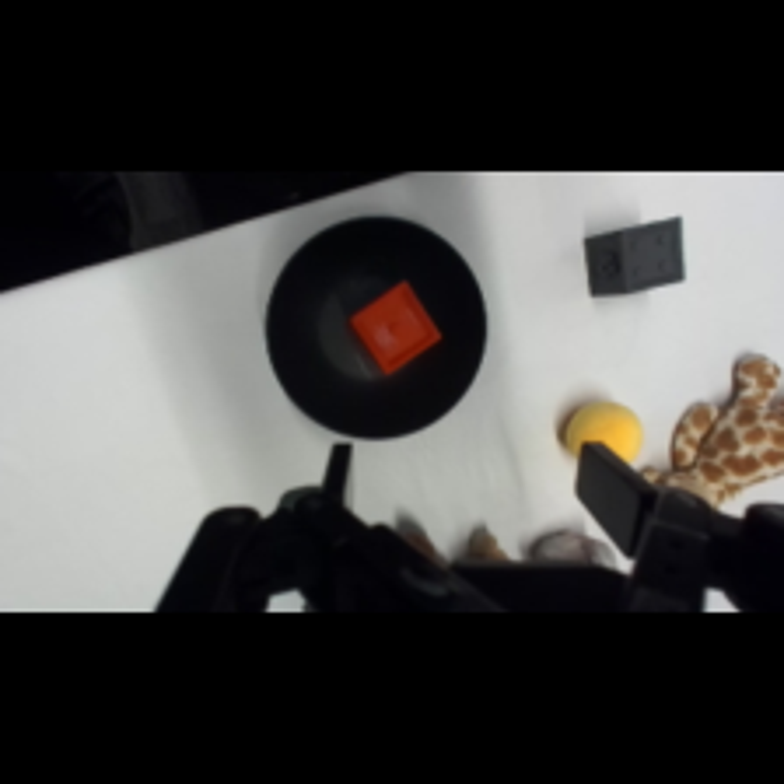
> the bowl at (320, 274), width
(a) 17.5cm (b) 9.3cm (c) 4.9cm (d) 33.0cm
(a) 17.5cm
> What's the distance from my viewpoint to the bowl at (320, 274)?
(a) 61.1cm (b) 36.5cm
(b) 36.5cm
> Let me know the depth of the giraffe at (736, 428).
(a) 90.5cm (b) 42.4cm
(b) 42.4cm
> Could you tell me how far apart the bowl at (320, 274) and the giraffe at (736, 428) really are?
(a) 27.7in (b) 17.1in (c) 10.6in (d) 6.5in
(b) 17.1in
